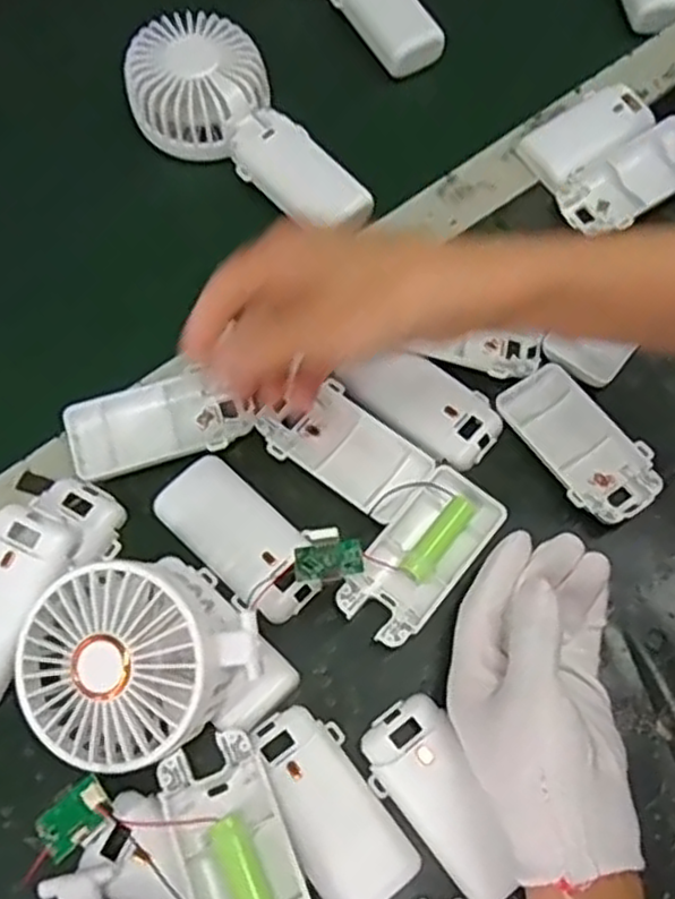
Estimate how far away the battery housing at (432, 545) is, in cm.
39.6
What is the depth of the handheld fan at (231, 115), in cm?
49.7
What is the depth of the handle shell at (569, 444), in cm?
42.5
